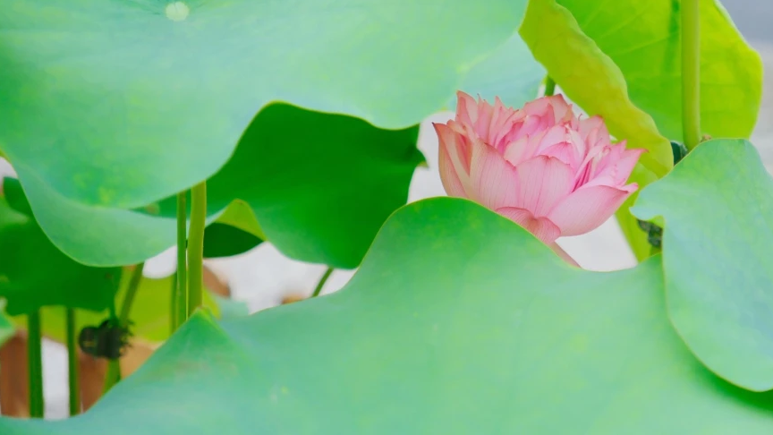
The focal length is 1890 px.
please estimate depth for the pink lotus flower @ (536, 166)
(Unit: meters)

1.268 m.

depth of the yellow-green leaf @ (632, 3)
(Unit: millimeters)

1508 mm.

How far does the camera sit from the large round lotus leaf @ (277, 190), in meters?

1.441 m, roughly.

